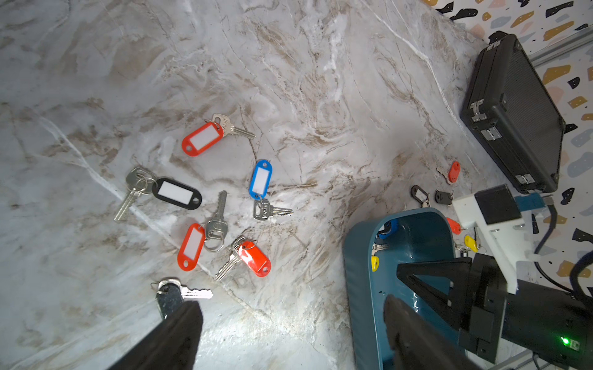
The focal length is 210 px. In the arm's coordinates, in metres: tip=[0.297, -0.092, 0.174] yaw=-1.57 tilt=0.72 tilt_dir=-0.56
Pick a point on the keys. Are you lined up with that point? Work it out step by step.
Keys: pixel (195, 139)
Where the gripper would land if lowered straight down: (234, 256)
Gap right in the image ≈ -0.047 m
Gap up in the image ≈ 0.122 m
Image right, in the arm's axes = (cos(yaw), sin(yaw)) = (cos(-1.57), sin(-1.57)) = (0.001, -1.000)
Image up, in the arm's axes = (-sin(yaw), cos(yaw)) = (1.000, 0.001)
Move = gap right * image right + gap up * image up = -0.047 * (0.001, -1.000) + 0.122 * (1.000, 0.001) = (0.122, 0.047) m
Target = tip + move = (0.297, -0.092) + (0.122, 0.047) = (0.419, -0.045) m
Length of the move = sqrt(0.122^2 + 0.047^2) = 0.131 m
Lined up (within 0.02 m)? 0.131 >= 0.02, so no
